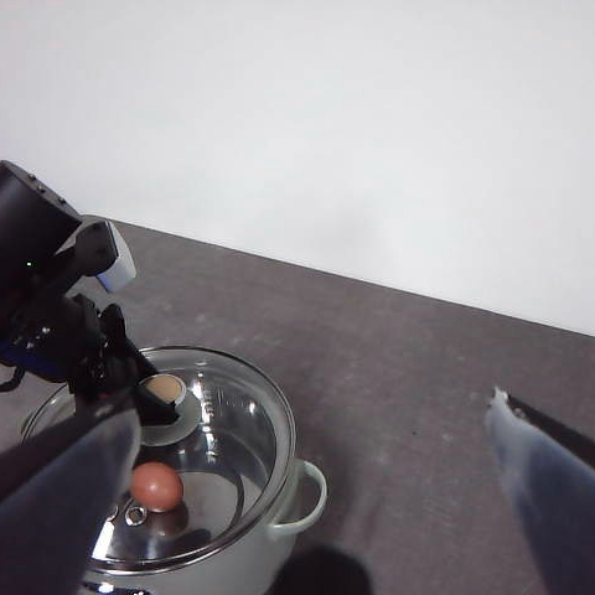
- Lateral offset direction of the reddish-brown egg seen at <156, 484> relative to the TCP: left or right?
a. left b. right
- a.
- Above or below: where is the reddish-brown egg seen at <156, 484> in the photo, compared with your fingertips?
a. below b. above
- a.
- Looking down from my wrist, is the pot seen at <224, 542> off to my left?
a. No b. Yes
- b.
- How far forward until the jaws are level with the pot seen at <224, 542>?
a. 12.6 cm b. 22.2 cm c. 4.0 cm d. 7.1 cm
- b.
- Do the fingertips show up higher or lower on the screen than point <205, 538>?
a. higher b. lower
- a.
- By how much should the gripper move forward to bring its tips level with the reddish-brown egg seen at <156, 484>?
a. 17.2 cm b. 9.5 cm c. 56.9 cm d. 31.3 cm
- d.
